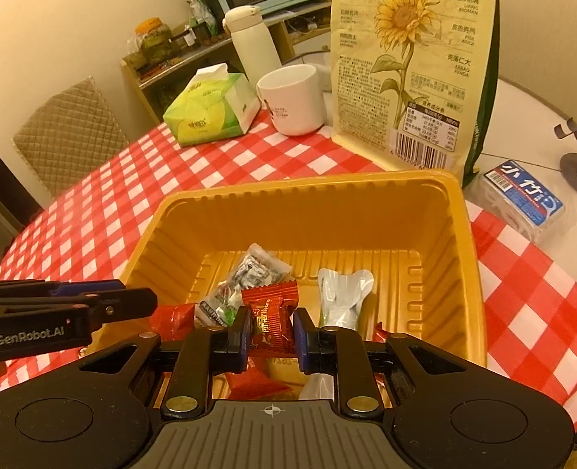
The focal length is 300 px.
farther from lens, the point at [334, 87] or the point at [403, 375]:
The point at [334, 87].
the point at [491, 45] range from camera:
7.1 in.
further back: the point at [300, 49] or the point at [253, 51]:
The point at [300, 49].
the point at [438, 254] range from camera:
8.3 in.
the point at [315, 151] camera depth:
15.4 in.
spatial distance the point at [403, 375] to the point at [491, 45]:
10.3 in.
